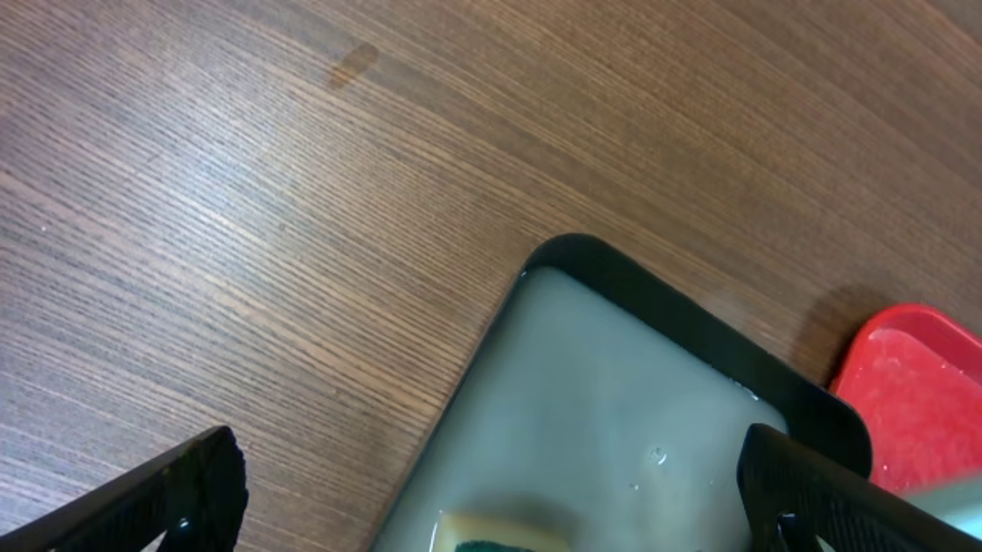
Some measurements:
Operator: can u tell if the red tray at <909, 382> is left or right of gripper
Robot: right
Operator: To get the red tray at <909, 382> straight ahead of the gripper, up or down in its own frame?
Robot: down
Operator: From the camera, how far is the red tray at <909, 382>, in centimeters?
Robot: 28.4
